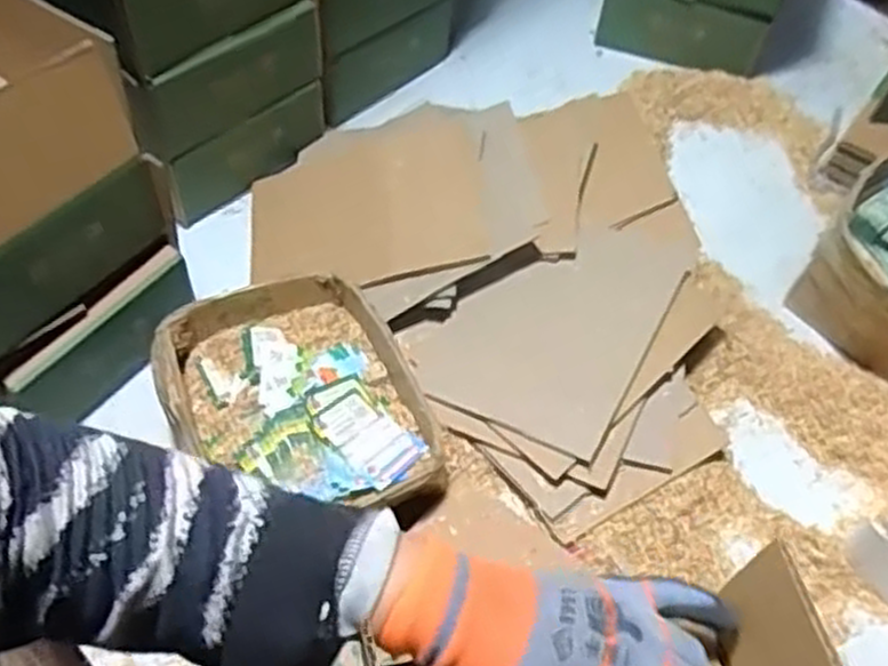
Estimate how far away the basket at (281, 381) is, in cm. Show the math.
Edges: (157, 398), (425, 398)
Physical size ≈ 22.4 cm
Apparent size = 425 - 157 = 268 px
Focal length ≈ 890 px
Distance from the camera = focal length · physical size / apparent size = 890 · 22.4 / 268 = 74.4 cm
